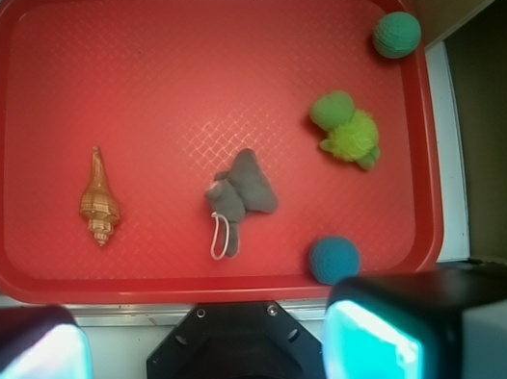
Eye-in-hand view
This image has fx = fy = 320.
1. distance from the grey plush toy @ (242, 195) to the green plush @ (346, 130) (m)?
0.108m
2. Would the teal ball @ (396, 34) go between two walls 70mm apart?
yes
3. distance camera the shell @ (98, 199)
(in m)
0.269m
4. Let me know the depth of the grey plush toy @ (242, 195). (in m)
0.261m
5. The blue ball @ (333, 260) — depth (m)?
0.261m
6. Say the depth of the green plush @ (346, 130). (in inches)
10.7in
